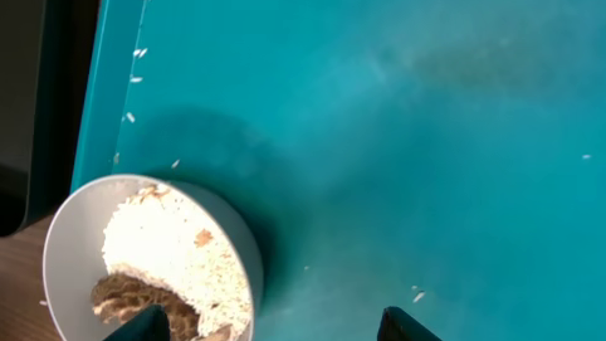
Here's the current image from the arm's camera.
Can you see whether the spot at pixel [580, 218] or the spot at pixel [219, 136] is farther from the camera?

spot at pixel [219, 136]

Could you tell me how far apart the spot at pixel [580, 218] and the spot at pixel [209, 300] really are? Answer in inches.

7.0

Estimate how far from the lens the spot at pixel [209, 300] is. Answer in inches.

8.4

